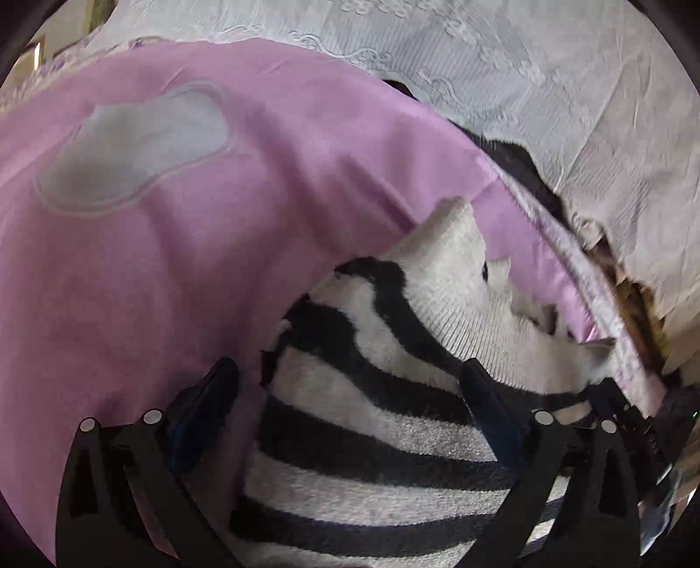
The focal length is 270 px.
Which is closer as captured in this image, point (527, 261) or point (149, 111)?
point (149, 111)

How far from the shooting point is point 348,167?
0.496 ft

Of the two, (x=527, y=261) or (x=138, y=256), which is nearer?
(x=138, y=256)

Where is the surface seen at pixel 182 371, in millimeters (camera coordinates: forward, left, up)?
(79, 59, -30)

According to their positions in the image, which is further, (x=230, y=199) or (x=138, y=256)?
(x=230, y=199)

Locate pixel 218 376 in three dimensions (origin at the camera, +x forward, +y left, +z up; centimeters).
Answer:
(7.9, 4.3, -3.0)

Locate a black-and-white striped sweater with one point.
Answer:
[376, 419]

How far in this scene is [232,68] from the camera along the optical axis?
184 mm

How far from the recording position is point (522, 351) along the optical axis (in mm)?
145

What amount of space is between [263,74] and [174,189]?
0.619 ft

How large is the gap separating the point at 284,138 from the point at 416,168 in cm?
11.3

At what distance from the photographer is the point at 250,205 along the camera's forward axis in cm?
12.3

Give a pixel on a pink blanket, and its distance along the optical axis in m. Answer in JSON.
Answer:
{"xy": [183, 271], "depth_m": 0.095}

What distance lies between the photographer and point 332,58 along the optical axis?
9.94 inches

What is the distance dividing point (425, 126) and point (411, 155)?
0.068 m

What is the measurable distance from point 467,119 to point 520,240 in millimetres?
237

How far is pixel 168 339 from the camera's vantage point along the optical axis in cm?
8.1

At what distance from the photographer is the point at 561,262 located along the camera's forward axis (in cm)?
26.9

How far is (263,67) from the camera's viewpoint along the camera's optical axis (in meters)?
0.207
